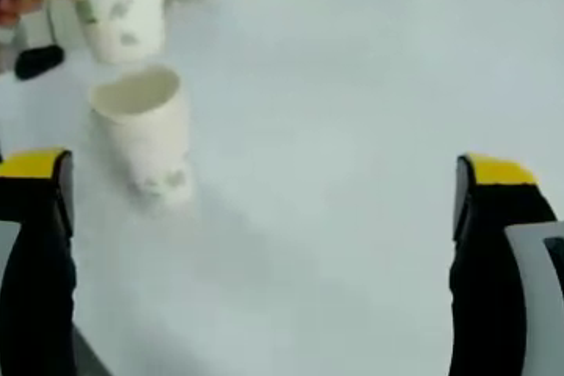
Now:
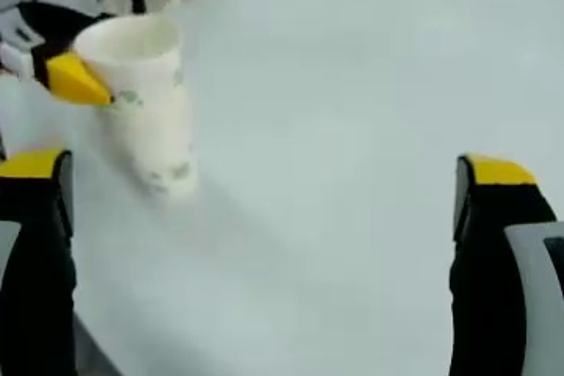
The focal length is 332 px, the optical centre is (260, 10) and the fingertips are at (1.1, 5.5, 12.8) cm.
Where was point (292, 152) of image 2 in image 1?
[286, 161]
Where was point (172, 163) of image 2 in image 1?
[167, 171]
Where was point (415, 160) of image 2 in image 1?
[411, 168]
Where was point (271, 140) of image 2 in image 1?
[266, 149]
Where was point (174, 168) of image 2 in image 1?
[169, 176]
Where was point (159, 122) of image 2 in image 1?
[154, 132]
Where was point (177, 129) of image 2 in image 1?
[173, 139]
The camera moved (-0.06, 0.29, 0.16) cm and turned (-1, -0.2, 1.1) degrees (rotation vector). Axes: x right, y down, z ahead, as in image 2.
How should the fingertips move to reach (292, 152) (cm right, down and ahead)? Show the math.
Match in image 1: (286, 161)
Lens distortion: too large to triangulate
Estimated depth: about 28.8 cm
Right of the camera: about 3.0 cm
Down from the camera: about 13.2 cm
Offset = (right, down, depth) - fingertips = (3.0, 13.2, 28.8) - (1.1, 5.5, 12.8) = (1.9, 7.7, 16.0) cm
Between the fingers? no
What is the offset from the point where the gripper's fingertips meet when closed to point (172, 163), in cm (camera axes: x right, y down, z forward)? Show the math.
Match in image 1: (167, 171)
Lens distortion: too large to triangulate
Estimated depth: about 22.3 cm
Right of the camera: about -6.6 cm
Down from the camera: about 11.4 cm
Offset = (right, down, depth) - fingertips = (-6.6, 11.4, 22.3) - (1.1, 5.5, 12.8) = (-7.7, 5.9, 9.5) cm
Between the fingers? no
